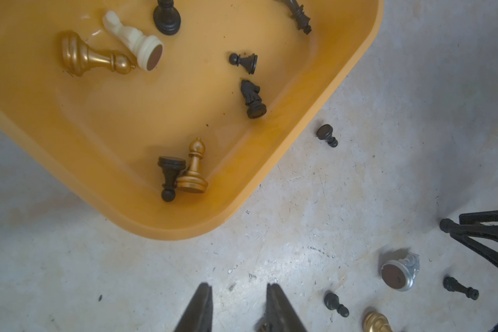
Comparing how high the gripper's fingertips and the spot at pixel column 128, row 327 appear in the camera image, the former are higher.
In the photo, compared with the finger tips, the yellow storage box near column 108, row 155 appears higher.
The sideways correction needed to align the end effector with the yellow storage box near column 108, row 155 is 92 mm to the left.
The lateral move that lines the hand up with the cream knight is 69 mm to the left.
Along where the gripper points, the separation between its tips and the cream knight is 109 mm.
